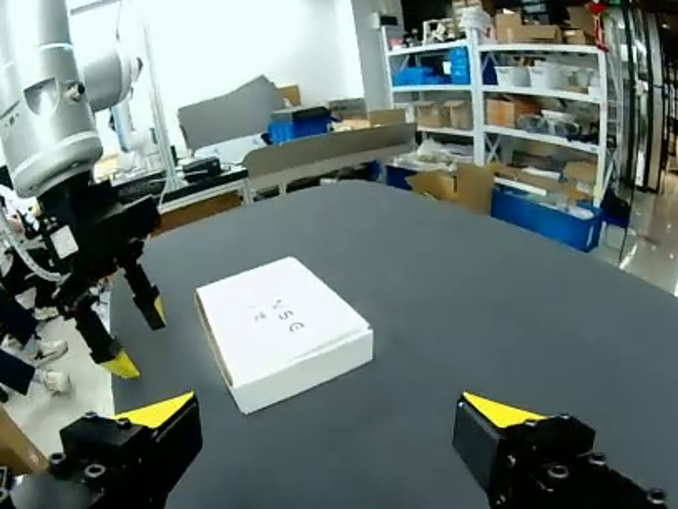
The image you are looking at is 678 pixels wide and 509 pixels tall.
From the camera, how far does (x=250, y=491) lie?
0.210 meters

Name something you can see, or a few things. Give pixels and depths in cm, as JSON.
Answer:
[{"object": "box", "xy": [286, 325], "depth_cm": 33.1}]

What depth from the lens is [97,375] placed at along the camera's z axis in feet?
4.554

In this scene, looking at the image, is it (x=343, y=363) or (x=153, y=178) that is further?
(x=153, y=178)

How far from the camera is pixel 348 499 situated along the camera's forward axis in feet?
0.659

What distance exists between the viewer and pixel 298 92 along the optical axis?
3513 millimetres

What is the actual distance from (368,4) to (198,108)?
7.593 feet

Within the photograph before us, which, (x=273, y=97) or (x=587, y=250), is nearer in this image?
(x=587, y=250)

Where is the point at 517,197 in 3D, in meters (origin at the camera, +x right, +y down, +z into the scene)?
(1.281, -0.430, 2.267)

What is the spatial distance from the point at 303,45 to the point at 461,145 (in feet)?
6.691

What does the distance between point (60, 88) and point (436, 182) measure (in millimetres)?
2349

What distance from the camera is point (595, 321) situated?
1.088ft

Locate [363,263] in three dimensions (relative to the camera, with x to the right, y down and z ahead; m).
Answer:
(0.036, 0.013, 0.525)

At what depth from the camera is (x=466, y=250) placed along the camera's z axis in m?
0.531

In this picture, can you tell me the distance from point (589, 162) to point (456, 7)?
1991mm

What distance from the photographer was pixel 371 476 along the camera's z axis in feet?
0.712

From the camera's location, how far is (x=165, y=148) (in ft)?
4.220

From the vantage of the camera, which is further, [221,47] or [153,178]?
[221,47]
